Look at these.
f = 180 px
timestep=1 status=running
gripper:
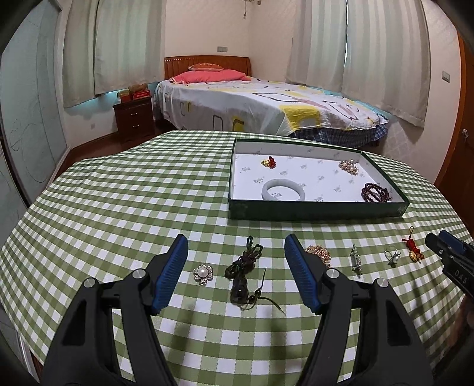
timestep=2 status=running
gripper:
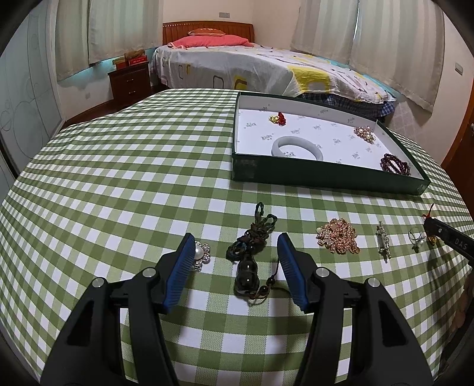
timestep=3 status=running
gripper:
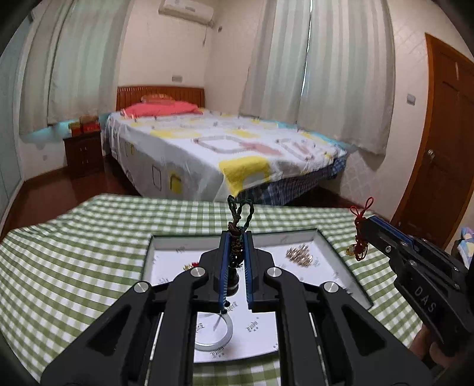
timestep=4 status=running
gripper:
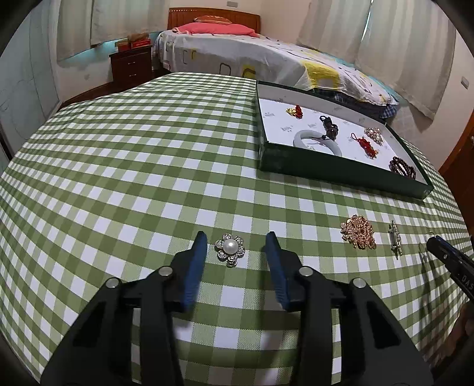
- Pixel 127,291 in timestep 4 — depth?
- 62 millimeters
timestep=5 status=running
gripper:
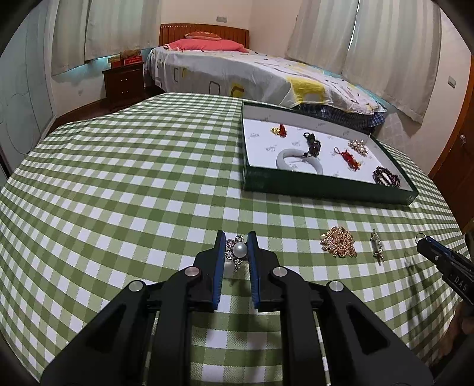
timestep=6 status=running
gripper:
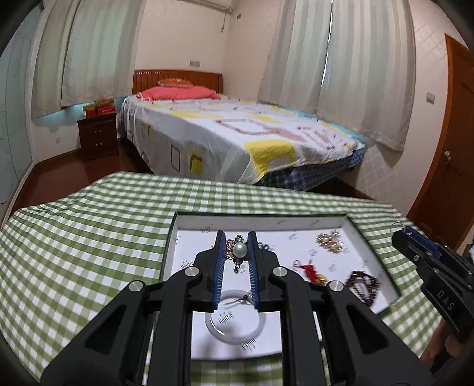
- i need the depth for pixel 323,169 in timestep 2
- 170 millimeters
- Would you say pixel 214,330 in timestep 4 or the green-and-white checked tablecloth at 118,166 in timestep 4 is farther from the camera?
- The green-and-white checked tablecloth at 118,166 in timestep 4
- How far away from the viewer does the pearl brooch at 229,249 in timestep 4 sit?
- 121 millimeters
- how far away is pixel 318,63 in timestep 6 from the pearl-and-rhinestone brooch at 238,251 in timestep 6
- 1927 millimeters
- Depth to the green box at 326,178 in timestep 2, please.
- 181 millimeters
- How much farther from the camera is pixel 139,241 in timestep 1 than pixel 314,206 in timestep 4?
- 40 millimeters
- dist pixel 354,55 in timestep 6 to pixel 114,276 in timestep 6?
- 1988 millimeters
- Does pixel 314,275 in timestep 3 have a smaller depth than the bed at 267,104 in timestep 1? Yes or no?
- Yes
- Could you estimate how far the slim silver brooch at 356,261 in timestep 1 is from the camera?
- 177 millimeters
